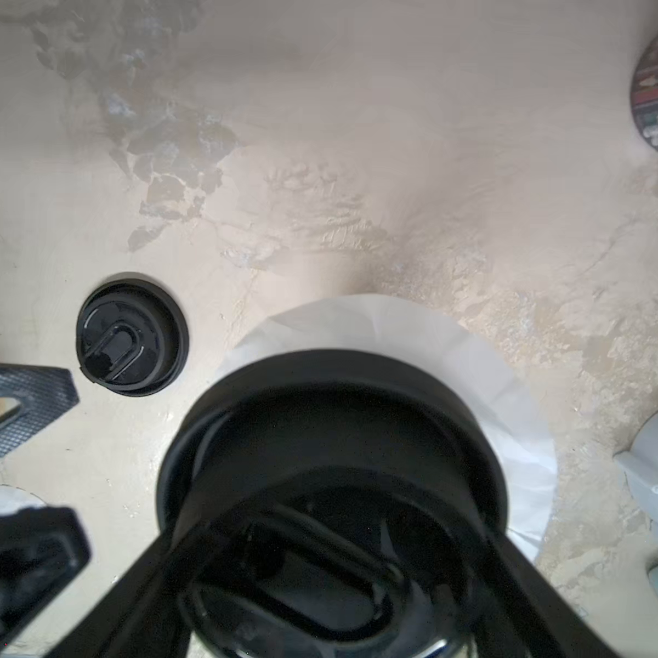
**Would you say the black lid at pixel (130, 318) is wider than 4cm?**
Yep.

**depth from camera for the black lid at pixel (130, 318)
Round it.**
About 11in.

